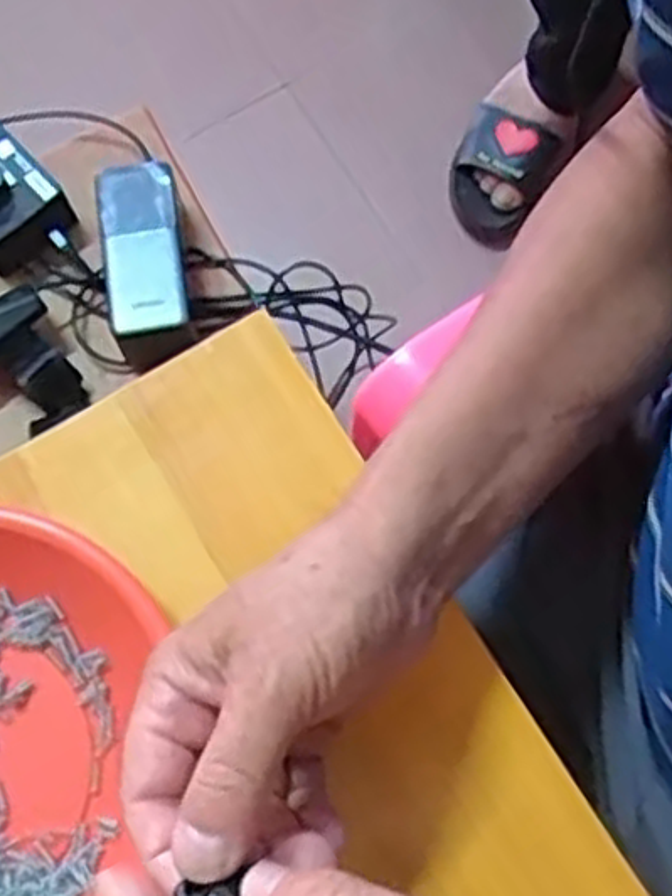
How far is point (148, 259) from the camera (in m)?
0.718
